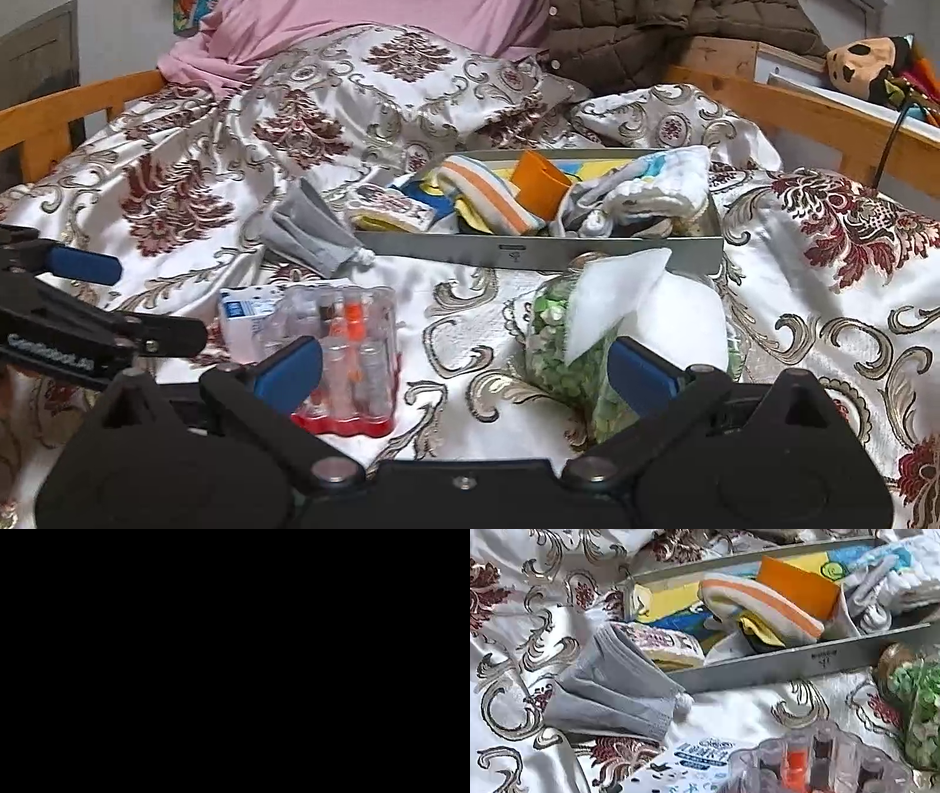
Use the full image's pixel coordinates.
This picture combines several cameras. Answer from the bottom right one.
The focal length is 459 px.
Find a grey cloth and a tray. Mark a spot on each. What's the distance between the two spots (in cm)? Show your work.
Grey cloth: at (612, 694), depth ≈ 31.7 cm
Tray: at (827, 660), depth ≈ 39.6 cm
Gap in the image plane ≈ 18.4 cm
Depth gap = 39.6 − 31.7 = 7.9 cm
Straight-line distance = √(gap in the image plane² + depth gap²) = √(18.4² + 7.9²) = 20.0 cm
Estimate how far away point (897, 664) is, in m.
0.377
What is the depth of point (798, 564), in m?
0.589
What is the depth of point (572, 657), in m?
0.445
